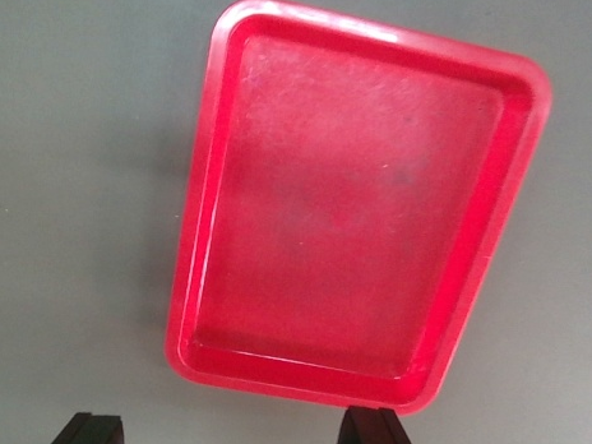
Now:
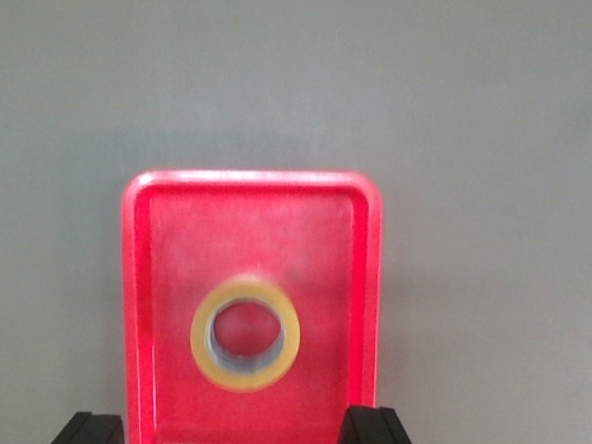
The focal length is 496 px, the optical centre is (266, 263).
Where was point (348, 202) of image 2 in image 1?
[501, 97]
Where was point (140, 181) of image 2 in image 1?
[243, 11]
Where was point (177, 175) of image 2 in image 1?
[295, 13]
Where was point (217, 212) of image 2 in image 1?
[330, 75]
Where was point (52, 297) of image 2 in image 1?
[92, 146]
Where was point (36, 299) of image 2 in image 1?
[70, 143]
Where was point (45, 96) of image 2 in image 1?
out of view
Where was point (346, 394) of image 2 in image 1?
[421, 326]
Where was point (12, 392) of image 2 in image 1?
[26, 252]
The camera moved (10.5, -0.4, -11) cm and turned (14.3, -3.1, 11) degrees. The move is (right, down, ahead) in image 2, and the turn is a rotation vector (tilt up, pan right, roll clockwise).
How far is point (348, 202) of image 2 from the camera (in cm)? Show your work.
Same point in image 1: (501, 97)
Lens distortion: small
With the camera's turn undone = (501, 97) rotated by (-14.3, 3.1, -11) degrees = (496, 181)
Shift in x = 496 − 348 = 148 px
Pixels from centre = 496 − 266 = 230 px
Depth = (focal length × move right − pixels from centre × move ahead) / shift = (496 × 10.5 − 230 × (-11)) / 148 = (5208 − (-2530)) / 148 = 7738 / 148 = 52.3 cm
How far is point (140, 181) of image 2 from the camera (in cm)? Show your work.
Same point in image 1: (243, 11)
Lens distortion: small
With the camera's turn undone = (243, 11) rotated by (-14.3, 3.1, -11) degrees = (238, 157)
Shift in x = 238 − 140 = 98 px
Pixels from centre = 238 − 266 = -28 px
Depth = (focal length × move right − pixels from centre × move ahead) / shift = (496 × 10.5 − (-28) × (-11)) / 98 = (5208 − 308) / 98 = 4900 / 98 = 50.0 cm
